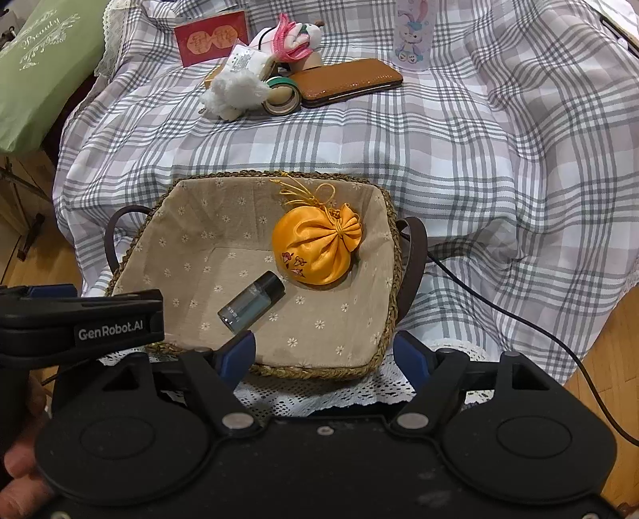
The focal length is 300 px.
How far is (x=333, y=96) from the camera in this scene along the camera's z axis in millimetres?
329

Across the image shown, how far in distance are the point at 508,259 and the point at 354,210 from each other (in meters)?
0.183

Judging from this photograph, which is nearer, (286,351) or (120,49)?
(286,351)

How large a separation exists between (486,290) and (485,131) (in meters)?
0.182

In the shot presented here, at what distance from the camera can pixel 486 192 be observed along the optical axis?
26.7 centimetres

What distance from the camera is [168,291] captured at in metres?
0.276

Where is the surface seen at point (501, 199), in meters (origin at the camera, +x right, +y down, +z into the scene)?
(0.172, -0.065, 0.256)

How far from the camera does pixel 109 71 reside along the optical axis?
0.391 m

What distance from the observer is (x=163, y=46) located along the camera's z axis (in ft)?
1.378

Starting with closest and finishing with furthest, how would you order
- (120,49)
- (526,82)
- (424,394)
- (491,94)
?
(424,394), (526,82), (491,94), (120,49)

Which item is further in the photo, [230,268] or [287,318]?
[230,268]

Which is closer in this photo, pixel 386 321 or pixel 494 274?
pixel 386 321

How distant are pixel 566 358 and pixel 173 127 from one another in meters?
0.569

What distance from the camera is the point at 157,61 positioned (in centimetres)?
44.0

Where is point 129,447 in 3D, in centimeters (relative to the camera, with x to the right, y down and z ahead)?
(-3.8, 3.5, 4.0)

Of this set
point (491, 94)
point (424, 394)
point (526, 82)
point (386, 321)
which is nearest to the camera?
point (424, 394)

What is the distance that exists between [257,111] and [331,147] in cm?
13.2

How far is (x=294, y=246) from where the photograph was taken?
0.281 meters

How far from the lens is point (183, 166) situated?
29.7 cm

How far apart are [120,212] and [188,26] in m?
0.422

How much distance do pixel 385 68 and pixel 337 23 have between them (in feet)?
0.649

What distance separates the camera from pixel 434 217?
28.2 cm

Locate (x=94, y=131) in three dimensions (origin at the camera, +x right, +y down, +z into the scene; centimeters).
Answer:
(-37.8, -21.6, 33.5)
